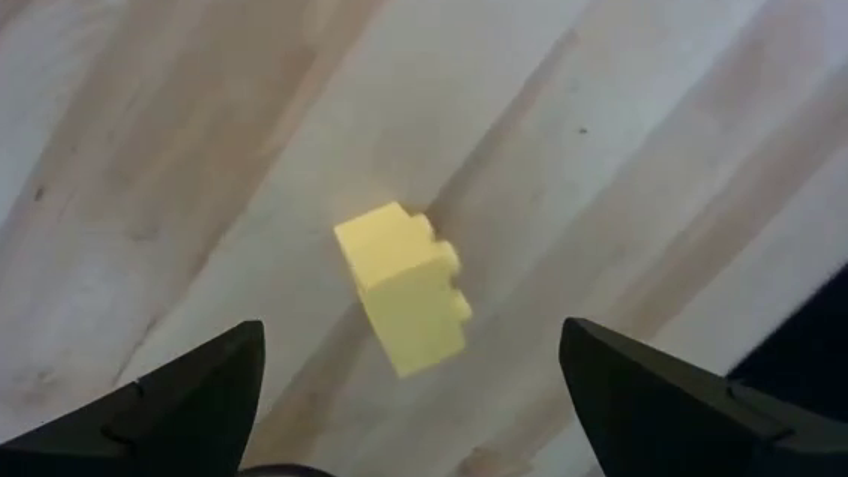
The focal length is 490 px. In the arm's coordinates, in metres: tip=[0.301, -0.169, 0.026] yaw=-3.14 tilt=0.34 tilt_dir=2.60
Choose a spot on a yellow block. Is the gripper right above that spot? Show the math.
Yellow block: pixel (404, 288)
Where the gripper would land: (405, 319)
Error right in the image ≈ 0.000 m
Error up in the image ≈ 0.008 m
Image right, in the arm's axes = (cos(yaw), sin(yaw)) = (cos(-3.14), sin(-3.14)) = (-1.000, -0.002)
Image up, in the arm's axes = (-sin(yaw), cos(yaw)) = (0.002, -1.000)
Move = error right × image right + error up × image up = 0.000 × (-1.000, -0.002) + 0.008 × (0.002, -1.000) = (0.000, -0.008) m
Goal = tip + move = (0.301, -0.169) + (0.000, -0.008) = (0.301, -0.177) m
Distance to move = √(0.000² + (-0.008)²) = 0.008 m
Lined up (within 0.02 m)? 0.008 < 0.02, so yes
